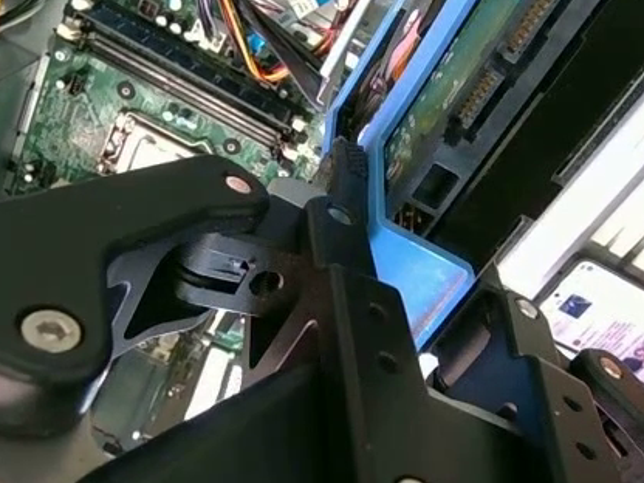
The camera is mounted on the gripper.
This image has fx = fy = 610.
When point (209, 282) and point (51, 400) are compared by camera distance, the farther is point (209, 282).
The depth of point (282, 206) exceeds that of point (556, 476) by 45mm.
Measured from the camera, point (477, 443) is 81mm away.
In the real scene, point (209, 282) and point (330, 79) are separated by 215mm, point to point.
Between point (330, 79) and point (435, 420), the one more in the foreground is point (435, 420).
